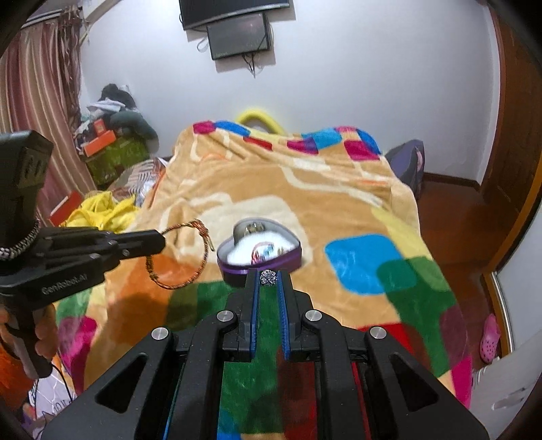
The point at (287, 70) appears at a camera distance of 109 cm.
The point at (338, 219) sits 31 cm from the camera.
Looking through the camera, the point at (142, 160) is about 160 cm away.
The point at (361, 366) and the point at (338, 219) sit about 27 cm from each other.
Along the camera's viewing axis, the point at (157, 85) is 124 cm out.
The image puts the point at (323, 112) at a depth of 124 cm.
